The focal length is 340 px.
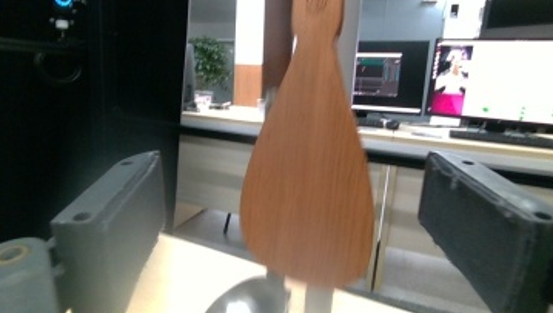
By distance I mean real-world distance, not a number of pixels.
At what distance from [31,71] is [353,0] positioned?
145.1 centimetres

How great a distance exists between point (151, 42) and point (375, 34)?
10.692ft

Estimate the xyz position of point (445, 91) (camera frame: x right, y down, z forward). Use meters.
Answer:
(0.753, -0.289, 1.509)

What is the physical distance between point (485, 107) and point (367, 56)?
0.565m

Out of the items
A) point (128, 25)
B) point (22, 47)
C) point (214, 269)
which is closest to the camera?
point (214, 269)

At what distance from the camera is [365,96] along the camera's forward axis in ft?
5.550

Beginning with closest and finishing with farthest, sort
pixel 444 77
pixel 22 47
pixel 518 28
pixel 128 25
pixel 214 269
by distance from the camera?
pixel 214 269 < pixel 22 47 < pixel 128 25 < pixel 444 77 < pixel 518 28

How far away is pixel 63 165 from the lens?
1.411 metres

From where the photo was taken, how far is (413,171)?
1388mm

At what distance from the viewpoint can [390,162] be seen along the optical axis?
3.396ft

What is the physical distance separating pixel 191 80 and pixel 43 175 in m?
0.956

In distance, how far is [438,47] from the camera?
1484 millimetres

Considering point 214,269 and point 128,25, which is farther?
point 128,25

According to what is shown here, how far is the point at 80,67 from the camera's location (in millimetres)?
1373

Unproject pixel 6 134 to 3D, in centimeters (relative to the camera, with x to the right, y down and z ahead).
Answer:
(-100.2, -8.0, 119.2)

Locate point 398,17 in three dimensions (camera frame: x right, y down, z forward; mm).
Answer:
(1391, -1592, 3838)

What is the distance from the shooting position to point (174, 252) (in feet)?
1.891

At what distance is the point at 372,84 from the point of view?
5.478 ft

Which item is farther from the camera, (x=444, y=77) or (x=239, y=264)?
(x=444, y=77)

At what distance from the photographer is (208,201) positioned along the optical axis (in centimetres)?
179.1

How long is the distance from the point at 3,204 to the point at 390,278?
5.390ft

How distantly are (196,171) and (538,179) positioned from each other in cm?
141.9

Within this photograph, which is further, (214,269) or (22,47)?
(22,47)
